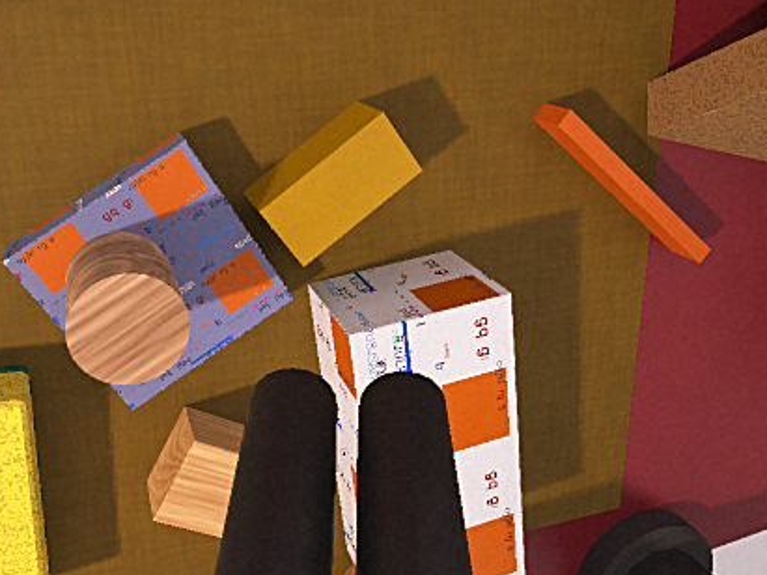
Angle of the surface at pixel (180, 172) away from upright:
90°
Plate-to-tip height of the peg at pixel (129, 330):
5 cm
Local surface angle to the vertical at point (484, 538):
90°
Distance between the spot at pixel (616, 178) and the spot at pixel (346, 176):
14 cm
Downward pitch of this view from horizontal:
61°
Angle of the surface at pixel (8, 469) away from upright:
90°
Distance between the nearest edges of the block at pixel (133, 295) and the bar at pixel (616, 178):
14 cm
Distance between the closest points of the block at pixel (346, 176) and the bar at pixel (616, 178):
7 cm
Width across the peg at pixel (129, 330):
4 cm
